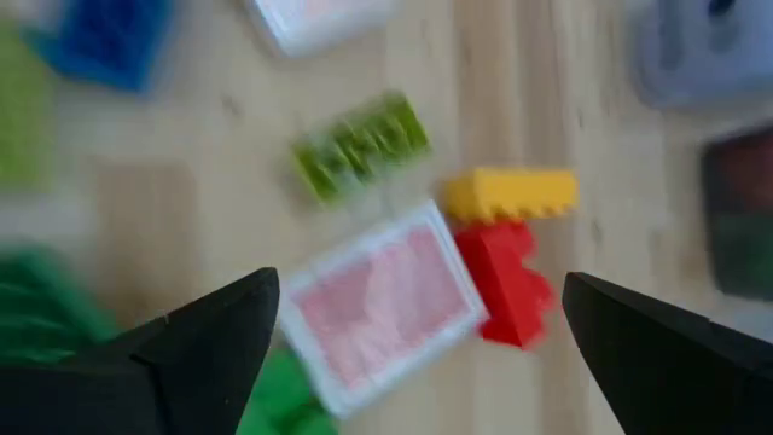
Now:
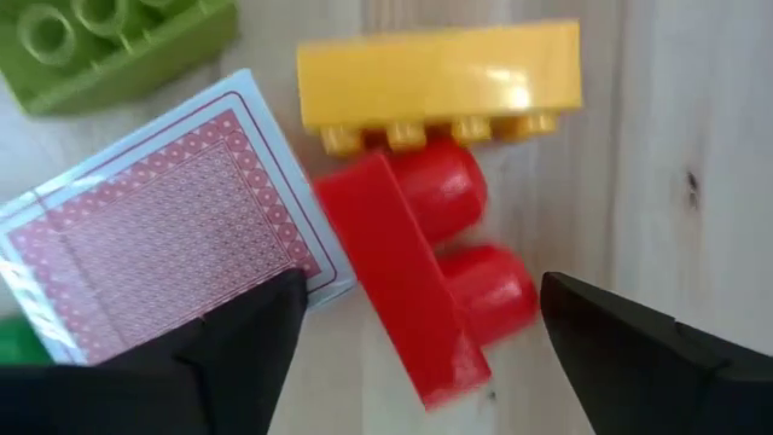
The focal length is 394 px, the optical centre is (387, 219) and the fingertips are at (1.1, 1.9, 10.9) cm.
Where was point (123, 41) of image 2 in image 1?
[370, 168]
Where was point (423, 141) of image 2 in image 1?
[517, 214]
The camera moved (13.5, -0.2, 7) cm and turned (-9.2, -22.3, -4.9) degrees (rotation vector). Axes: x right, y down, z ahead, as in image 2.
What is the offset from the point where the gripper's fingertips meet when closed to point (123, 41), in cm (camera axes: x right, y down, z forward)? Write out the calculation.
Same point in image 1: (370, 168)
Lens distortion: small
Corrected for the turn = (370, 168) rotated by (9.2, 22.3, 4.9) degrees = (540, 101)
Shift in x = 540 - 123 = 417 px
Pixels from centre = 540 - 387 = 153 px
Depth = (focal length * move right - pixels from centre * move ahead) / shift = (394 * 13.5 - 153 * 7) / 417 = (5319 - 1071) / 417 = 4248 / 417 = 10.2 cm
Right of the camera = (x - centre x) * depth / focal length = (123 - 387) * 10.2 / 394 = -6.8 cm
Down from the camera = (y - centre y) * depth / focal length = (41 - 219) * 10.2 / 394 = -4.6 cm
From the fingertips = (right, down, depth) - fingertips = (-6.8, -4.6, 10.2) - (1.1, 1.9, 10.9) = (-7.9, -6.5, -0.7) cm
Would the fingertips close on that exact spot? no
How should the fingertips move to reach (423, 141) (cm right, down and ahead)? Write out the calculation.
Same point in image 1: (517, 214)
Lens distortion: small
Corrected for the turn = (517, 214) rotated by (9.2, 22.3, 4.9) degrees = (731, 162)
Shift in x = 731 - 423 = 308 px
Pixels from centre = 731 - 387 = 344 px
Depth = (focal length * move right - pixels from centre * move ahead) / shift = (394 * 13.5 - 344 * 7) / 308 = (5319 - 2408) / 308 = 2911 / 308 = 9.5 cm
Right of the camera = (x - centre x) * depth / focal length = (423 - 387) * 9.5 / 394 = 0.9 cm
Down from the camera = (y - centre y) * depth / focal length = (141 - 219) * 9.5 / 394 = -1.9 cm
From the fingertips = (right, down, depth) - fingertips = (0.9, -1.9, 9.5) - (1.1, 1.9, 10.9) = (-0.2, -3.8, -1.4) cm
Would the fingertips close on that exact spot? no
